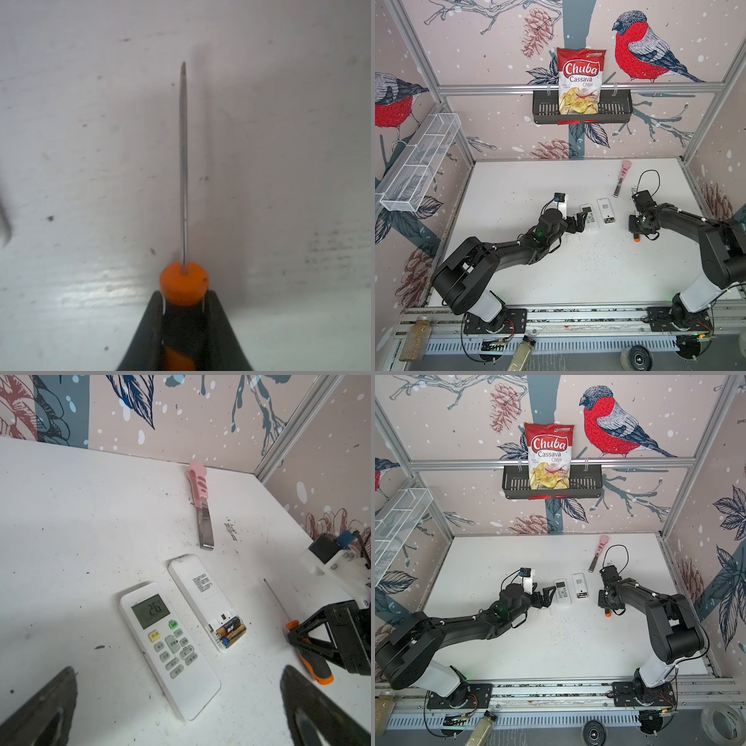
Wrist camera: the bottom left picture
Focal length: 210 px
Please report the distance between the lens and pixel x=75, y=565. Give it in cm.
24.2 cm.
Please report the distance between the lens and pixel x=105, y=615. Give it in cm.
22.4 cm.
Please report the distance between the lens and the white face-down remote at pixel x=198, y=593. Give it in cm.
27.7 cm.
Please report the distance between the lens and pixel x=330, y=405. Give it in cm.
56.9 cm.
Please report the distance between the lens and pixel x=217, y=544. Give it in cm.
38.6 cm.
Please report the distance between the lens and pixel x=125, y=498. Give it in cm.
35.0 cm.
